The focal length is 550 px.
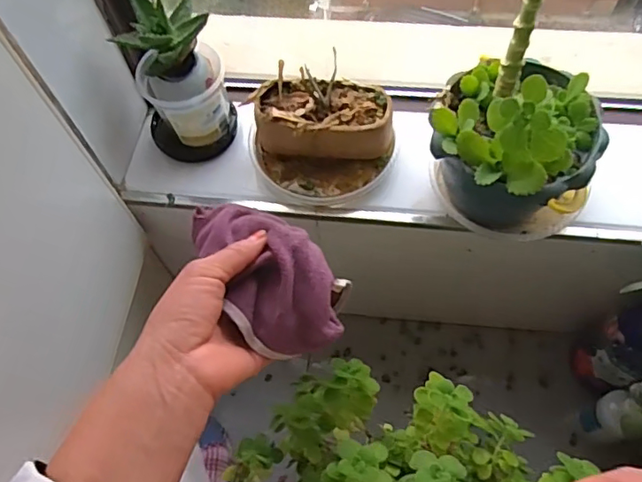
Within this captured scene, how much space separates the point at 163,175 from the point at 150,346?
342mm

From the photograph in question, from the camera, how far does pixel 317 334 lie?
0.376 meters

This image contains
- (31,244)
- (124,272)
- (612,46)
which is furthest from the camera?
(612,46)

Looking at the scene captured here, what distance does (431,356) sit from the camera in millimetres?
798

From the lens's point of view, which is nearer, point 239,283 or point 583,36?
point 239,283

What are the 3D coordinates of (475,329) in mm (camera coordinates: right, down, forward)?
(227, 130, 803)

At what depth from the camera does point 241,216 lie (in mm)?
404

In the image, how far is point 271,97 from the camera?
1.856ft

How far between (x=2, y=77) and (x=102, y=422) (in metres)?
0.261

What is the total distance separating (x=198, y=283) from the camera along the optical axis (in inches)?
13.42

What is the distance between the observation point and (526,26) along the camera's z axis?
0.430m

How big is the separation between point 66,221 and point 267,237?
220 millimetres

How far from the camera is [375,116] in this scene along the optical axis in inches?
21.55

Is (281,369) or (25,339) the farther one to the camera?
(281,369)

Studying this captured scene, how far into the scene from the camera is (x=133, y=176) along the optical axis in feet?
2.022

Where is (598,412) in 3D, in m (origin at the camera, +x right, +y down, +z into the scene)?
(0.347, 0.215, 0.681)

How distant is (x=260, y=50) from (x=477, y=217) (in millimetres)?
380

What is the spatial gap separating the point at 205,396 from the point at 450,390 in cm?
22.7

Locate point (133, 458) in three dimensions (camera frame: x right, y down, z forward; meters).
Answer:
(-0.098, 0.114, 0.290)

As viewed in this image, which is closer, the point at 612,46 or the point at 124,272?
the point at 124,272

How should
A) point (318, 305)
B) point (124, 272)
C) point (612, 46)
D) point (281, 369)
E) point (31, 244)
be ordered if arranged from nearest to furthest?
point (318, 305)
point (31, 244)
point (124, 272)
point (612, 46)
point (281, 369)

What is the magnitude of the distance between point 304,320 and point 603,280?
55.2cm

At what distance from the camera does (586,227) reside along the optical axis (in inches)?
22.21
